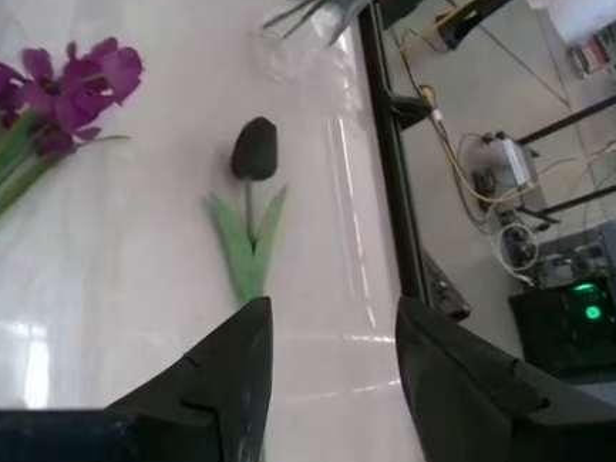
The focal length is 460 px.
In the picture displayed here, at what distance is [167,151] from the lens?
31.4 cm

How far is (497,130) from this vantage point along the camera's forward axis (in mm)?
3288

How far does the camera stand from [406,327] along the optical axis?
94 millimetres

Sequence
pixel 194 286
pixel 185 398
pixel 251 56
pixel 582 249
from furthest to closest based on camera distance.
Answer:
1. pixel 582 249
2. pixel 251 56
3. pixel 194 286
4. pixel 185 398

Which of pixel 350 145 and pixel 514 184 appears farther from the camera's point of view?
pixel 514 184

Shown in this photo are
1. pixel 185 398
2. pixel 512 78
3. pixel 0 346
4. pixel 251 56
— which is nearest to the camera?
pixel 185 398

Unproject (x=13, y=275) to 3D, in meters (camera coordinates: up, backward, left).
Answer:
(-0.022, -0.223, 0.147)

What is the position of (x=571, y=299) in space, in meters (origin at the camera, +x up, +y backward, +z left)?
(-0.359, -2.442, -1.378)

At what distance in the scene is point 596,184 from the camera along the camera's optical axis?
307.6 cm

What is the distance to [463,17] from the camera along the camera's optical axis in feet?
10.39

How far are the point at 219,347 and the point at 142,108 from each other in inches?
10.82

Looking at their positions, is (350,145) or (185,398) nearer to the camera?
(185,398)

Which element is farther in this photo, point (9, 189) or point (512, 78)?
point (512, 78)

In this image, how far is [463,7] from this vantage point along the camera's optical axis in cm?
320.5

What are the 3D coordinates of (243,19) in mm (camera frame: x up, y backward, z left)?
(193, -421, 59)

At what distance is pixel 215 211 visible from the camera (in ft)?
1.04

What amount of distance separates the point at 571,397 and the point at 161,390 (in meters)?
0.06

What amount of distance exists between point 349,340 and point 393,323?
6.6 centimetres

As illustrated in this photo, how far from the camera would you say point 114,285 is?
0.26m

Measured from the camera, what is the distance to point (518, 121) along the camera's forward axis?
3.65 m

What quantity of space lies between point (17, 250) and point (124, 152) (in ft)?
0.30

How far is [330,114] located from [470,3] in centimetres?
322.1

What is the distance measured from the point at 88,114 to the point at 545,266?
302.5 cm
